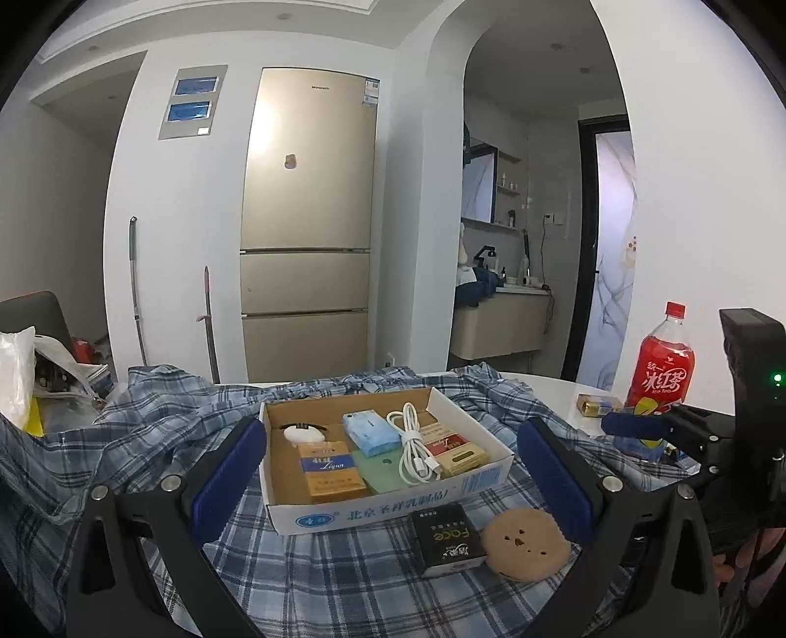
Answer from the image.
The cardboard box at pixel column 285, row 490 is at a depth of 25.5 cm.
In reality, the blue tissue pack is 5.1 cm wide.
